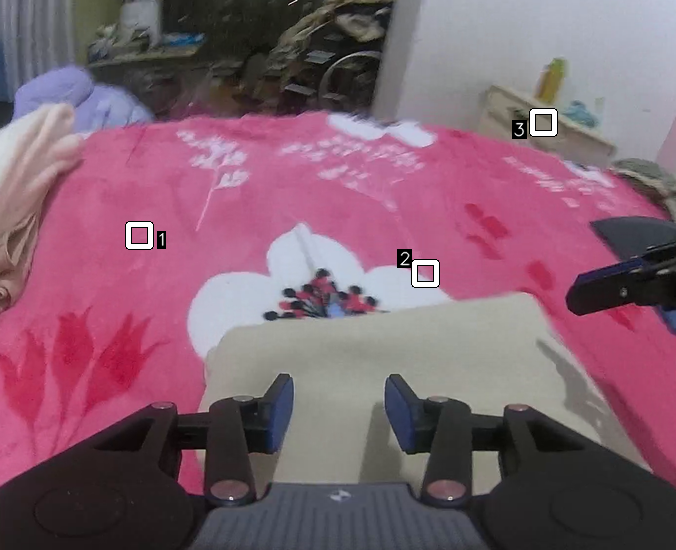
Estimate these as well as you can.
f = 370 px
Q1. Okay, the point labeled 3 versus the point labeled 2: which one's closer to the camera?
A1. the point labeled 2

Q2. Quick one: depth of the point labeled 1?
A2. 0.314 meters

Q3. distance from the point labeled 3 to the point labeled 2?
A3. 1.340 meters

